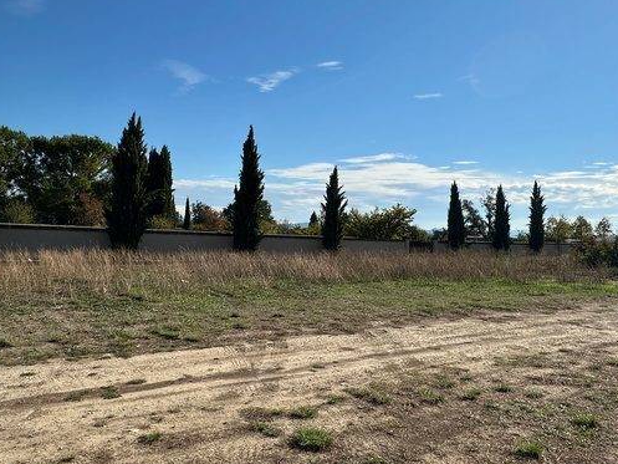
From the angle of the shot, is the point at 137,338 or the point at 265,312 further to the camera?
the point at 265,312

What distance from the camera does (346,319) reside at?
9387 millimetres

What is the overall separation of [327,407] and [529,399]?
6.94 ft

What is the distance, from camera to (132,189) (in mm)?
23569

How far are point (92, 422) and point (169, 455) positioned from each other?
98cm

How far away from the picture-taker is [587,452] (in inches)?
151

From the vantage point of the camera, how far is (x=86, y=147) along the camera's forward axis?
39.0m

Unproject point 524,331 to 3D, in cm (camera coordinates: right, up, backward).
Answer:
(394, -177, -879)

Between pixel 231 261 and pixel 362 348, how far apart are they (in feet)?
29.2

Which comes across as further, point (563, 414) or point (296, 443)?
point (563, 414)

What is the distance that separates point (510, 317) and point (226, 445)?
26.7ft

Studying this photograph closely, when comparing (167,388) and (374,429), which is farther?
(167,388)

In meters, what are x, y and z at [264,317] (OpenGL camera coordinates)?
(-0.81, -1.56, -9.25)

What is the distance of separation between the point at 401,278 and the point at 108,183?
2823cm

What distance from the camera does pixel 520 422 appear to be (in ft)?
14.5

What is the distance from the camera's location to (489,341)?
7.86 m

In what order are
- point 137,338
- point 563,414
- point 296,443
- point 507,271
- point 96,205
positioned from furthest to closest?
1. point 96,205
2. point 507,271
3. point 137,338
4. point 563,414
5. point 296,443

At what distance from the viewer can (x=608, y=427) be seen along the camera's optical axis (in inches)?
171

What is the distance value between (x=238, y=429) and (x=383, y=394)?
1.64 meters

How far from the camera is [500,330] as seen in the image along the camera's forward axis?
8.85 meters

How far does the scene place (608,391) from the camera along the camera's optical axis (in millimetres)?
5377

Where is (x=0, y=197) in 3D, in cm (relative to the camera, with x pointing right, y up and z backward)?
(-2251, 276, -3585)

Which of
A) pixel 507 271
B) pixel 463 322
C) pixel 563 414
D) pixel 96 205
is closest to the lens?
pixel 563 414
